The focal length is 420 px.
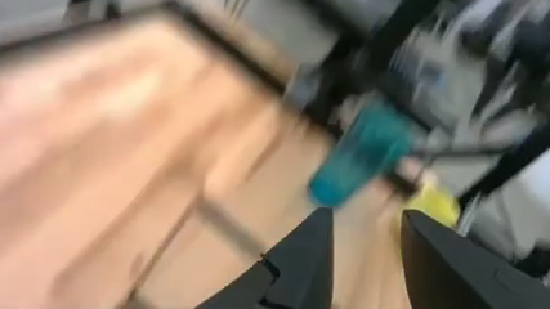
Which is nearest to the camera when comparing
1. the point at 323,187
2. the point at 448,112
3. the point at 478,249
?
the point at 478,249

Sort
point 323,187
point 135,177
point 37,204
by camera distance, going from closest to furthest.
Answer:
point 37,204 → point 135,177 → point 323,187

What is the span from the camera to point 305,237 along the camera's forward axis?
86 mm

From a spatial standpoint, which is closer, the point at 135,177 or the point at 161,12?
the point at 135,177

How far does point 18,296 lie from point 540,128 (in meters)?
0.772

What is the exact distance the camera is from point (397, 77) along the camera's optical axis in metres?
1.114

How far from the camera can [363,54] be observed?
759 millimetres

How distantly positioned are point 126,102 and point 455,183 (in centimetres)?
65.1

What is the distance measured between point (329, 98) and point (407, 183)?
8.98 inches

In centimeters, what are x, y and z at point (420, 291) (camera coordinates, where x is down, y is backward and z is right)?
(2.9, -8.6, 3.1)

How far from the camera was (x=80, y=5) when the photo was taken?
61.6 cm

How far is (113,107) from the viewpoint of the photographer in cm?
52.1

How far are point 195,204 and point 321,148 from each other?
29.6 cm

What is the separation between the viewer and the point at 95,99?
0.514 m

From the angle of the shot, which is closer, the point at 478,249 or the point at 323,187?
the point at 478,249

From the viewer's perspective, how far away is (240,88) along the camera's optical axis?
0.699 m

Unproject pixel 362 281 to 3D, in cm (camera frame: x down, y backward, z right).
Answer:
(16.9, -54.6, 11.8)

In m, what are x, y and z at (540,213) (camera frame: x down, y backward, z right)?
(0.534, -3.488, 2.403)

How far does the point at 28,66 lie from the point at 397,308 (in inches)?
21.02

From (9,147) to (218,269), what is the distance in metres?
0.230

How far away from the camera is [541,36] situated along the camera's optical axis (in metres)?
0.432

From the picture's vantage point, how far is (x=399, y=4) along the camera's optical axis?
0.689m

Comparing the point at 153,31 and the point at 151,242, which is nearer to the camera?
the point at 151,242
